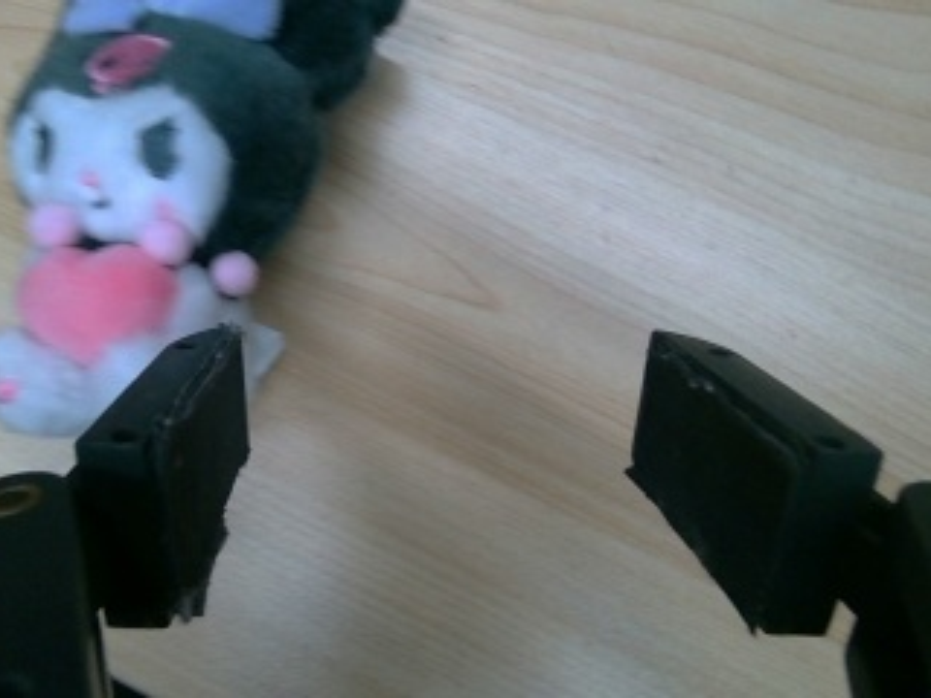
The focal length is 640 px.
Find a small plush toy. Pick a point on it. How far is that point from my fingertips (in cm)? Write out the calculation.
Where the fingertips would meet: pixel (438, 385), depth ≈ 11.2 cm
Small plush toy: pixel (178, 94), depth ≈ 12.5 cm
Ahead = object depth - fingertip depth = 12.5 - 11.2 = 1.3 cm
Right of the fingertips ≈ -5.0 cm
Down from the fingertips ≈ -5.7 cm
Straight-line distance = sqrt(ahead^2 + right^2 + down^2) = sqrt(1.3^2 + (-5.0)^2 + (-5.7)^2) = 7.7 cm
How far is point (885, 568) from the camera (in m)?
0.065
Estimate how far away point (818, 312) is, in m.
0.167
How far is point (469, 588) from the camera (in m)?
0.165
